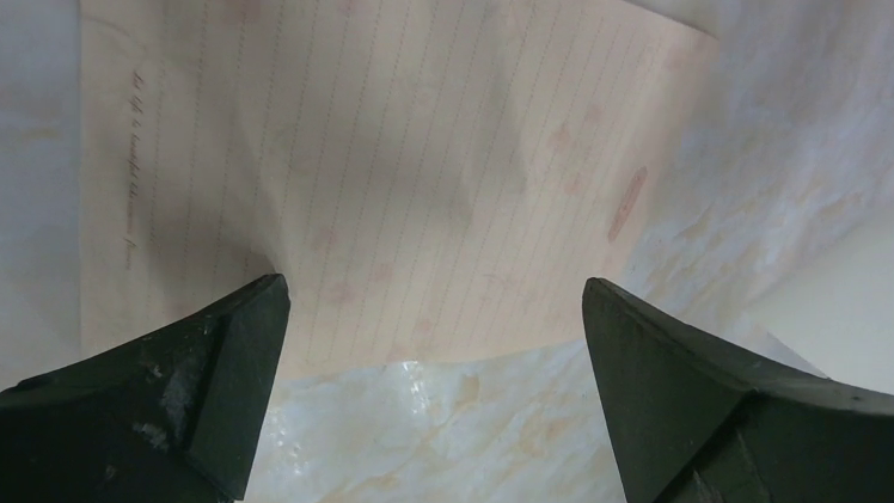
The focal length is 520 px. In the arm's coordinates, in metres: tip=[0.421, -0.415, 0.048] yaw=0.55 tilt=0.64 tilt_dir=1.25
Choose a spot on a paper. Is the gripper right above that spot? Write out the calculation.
Paper: at (383, 111)
Where the gripper would land: (393, 253)
Error right in the image ≈ -0.003 m
Error up in the image ≈ 0.047 m
Image right, in the arm's axes = (cos(yaw), sin(yaw)) = (cos(0.55), sin(0.55)) = (0.853, 0.523)
Image up, in the arm's axes = (-sin(yaw), cos(yaw)) = (-0.523, 0.853)
Move = error right × image right + error up × image up = -0.003 × (0.853, 0.523) + 0.047 × (-0.523, 0.853) = (-0.027, 0.039) m
Target = tip + move = (0.421, -0.415) + (-0.027, 0.039) = (0.394, -0.376) m
Distance to move = √((-0.027)² + 0.039²) = 0.047 m
Lined up (within 0.02 m)? 0.047 ≥ 0.02, so no
